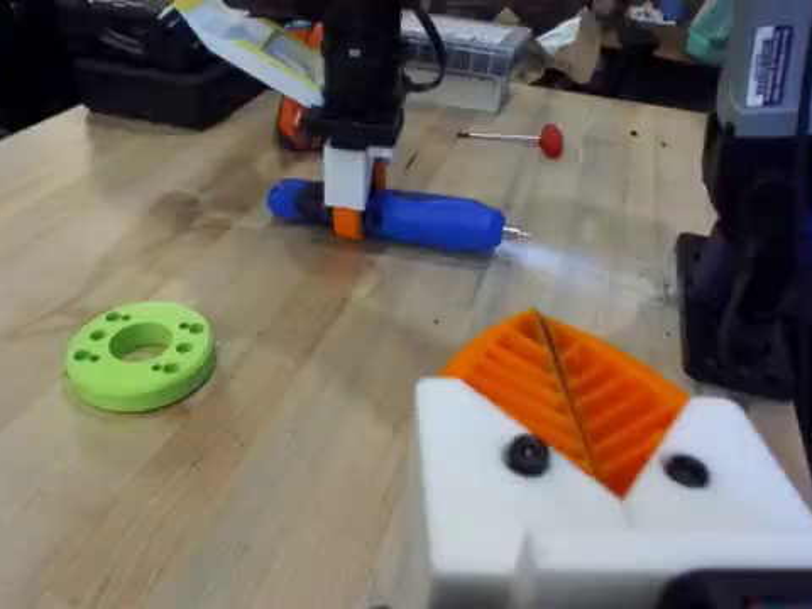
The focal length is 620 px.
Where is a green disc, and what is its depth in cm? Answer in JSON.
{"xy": [142, 349], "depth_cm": 41.0}
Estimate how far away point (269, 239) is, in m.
0.534
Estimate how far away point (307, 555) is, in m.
0.303
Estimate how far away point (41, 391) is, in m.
0.379
